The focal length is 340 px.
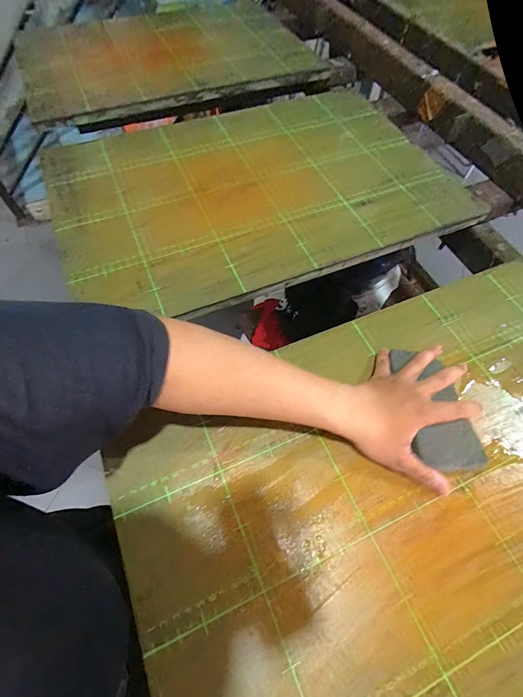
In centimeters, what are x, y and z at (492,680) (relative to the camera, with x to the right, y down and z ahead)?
(17.1, 24.6, 25.3)

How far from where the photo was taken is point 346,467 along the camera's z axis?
325mm

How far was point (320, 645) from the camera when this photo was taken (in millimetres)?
261

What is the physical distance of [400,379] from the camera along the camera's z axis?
1.085 ft

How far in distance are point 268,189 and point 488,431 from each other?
425 millimetres

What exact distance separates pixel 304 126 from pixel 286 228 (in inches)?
10.13

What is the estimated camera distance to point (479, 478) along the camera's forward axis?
1.055 ft

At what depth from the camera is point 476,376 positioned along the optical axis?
37.4 centimetres

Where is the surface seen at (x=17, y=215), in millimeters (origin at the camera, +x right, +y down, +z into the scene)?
(-1279, -700, 1785)

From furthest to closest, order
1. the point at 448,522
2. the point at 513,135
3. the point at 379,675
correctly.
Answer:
1. the point at 513,135
2. the point at 448,522
3. the point at 379,675

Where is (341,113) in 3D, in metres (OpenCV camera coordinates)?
(0.145, -0.423, 0.612)

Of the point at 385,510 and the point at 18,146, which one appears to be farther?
the point at 18,146

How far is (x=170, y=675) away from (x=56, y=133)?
0.814 meters

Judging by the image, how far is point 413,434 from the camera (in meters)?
0.306

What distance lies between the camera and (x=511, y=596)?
276mm

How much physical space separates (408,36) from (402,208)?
22.19 inches

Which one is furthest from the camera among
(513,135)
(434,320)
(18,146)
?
(18,146)

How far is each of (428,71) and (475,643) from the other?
80.9 cm

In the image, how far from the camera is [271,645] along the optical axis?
26.0 cm

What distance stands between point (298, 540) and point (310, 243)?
13.93 inches

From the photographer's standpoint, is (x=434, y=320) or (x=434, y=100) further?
(x=434, y=100)

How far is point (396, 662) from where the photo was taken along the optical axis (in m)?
0.256

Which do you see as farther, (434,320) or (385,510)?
(434,320)
